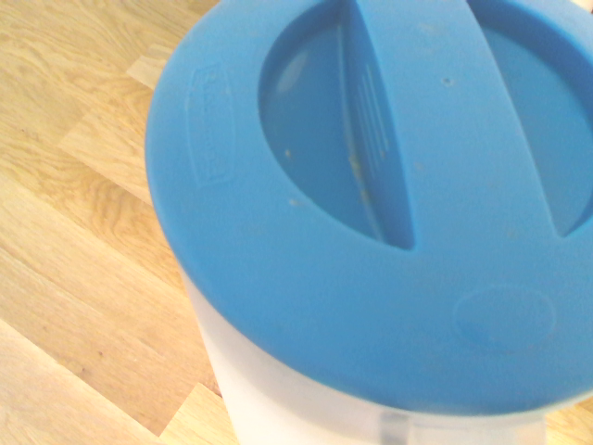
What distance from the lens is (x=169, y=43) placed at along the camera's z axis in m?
0.570

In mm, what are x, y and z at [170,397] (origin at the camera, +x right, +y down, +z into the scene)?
(-97, 135, 440)

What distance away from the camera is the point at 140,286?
476 mm

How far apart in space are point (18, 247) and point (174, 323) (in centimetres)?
15.5

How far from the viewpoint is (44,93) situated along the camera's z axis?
0.550m

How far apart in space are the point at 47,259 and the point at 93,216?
0.052 metres

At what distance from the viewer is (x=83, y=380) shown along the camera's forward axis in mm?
447

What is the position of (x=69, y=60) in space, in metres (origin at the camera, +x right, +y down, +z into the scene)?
(-0.226, -0.163, 0.564)

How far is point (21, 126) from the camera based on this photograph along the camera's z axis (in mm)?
536

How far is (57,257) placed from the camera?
487 mm

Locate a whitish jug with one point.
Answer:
[268,399]

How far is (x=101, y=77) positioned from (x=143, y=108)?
0.189 ft

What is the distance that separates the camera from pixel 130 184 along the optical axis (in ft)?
1.680

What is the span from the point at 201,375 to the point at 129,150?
0.719 ft

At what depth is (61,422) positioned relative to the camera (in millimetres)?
434
